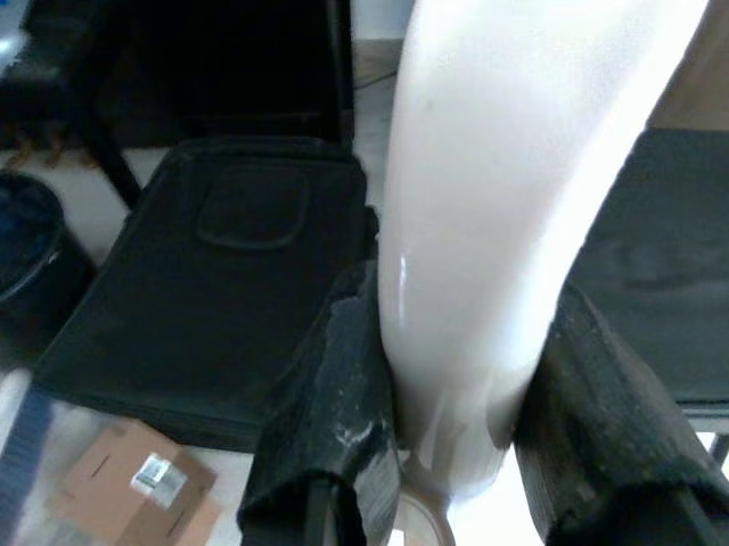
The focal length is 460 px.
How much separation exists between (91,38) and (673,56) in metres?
0.732

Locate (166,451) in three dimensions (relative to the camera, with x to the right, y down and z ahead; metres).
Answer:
(-0.307, 0.281, 0.705)

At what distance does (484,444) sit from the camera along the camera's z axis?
69 mm

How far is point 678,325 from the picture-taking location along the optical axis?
39.2 cm

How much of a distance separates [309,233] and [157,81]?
17.05 inches

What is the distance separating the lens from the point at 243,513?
0.191 ft

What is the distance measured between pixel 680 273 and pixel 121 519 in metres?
0.765

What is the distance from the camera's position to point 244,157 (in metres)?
0.783

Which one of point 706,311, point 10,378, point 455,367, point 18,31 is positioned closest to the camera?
point 455,367

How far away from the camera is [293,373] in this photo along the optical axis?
0.060m

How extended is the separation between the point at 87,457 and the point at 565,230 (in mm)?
827

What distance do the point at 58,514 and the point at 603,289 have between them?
78.4cm

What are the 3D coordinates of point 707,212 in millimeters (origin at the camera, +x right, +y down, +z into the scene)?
(352, -58, 472)

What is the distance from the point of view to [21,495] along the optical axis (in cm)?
68.1

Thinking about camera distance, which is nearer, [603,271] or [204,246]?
[603,271]

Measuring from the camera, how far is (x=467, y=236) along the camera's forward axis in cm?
5.4

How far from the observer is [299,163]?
2.587 ft

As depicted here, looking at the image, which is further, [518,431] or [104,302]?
[104,302]

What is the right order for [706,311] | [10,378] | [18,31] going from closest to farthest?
[706,311] → [18,31] → [10,378]

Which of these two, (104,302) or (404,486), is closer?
(404,486)

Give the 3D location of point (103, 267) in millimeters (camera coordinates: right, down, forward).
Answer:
(-358, -1, 622)

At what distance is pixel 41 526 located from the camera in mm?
663
